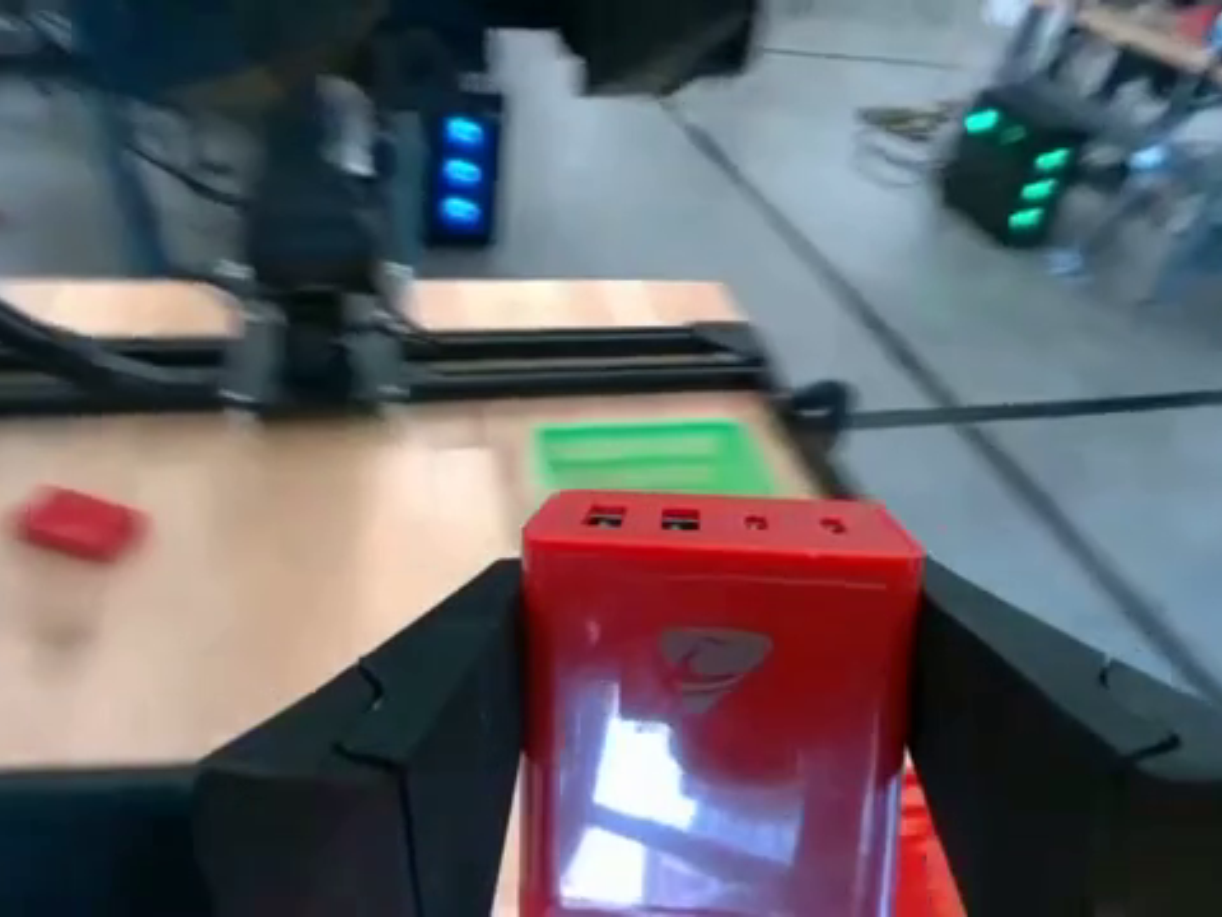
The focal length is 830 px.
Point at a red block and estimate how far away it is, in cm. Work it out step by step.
Position in the image: (719, 607)
Edges: (529, 703), (906, 707)
Size in pixels = √((906 - 529)² + (707 - 703)²) = 377 px
Physical size ≈ 4.2 cm
Distance from the camera = focal length × physical size / size in pixels = 830 × 4.2 / 377 = 9.2 cm
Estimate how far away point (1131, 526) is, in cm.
205.3
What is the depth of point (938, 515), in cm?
196.8
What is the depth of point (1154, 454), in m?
2.329
